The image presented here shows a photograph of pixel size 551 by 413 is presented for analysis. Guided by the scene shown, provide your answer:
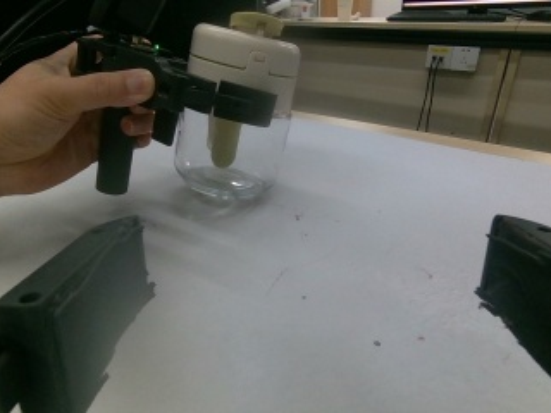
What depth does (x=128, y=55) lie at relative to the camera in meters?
0.218

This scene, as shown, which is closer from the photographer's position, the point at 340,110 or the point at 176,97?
the point at 176,97

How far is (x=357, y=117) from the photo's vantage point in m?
1.590

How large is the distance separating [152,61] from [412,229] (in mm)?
204

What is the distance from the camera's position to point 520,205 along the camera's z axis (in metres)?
0.295

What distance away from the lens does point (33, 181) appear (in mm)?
243

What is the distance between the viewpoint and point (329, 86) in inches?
63.06

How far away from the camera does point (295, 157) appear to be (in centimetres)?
39.3

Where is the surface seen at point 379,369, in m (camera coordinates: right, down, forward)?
(0.047, 0.073, 0.167)

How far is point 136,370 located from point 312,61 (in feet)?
5.270

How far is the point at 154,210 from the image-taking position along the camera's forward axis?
11.75 inches

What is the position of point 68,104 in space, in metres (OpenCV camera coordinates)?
(-0.117, -0.058, 0.211)

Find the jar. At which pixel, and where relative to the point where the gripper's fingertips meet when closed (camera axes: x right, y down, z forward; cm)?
[247,55], offset (-2.8, -10.6, 13.0)

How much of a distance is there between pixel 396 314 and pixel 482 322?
1.69 inches

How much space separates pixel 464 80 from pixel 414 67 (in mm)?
181

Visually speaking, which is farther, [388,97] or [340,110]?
[340,110]

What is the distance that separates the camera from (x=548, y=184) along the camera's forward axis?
1.069 feet

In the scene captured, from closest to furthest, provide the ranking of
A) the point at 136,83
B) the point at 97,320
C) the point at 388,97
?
the point at 97,320
the point at 136,83
the point at 388,97
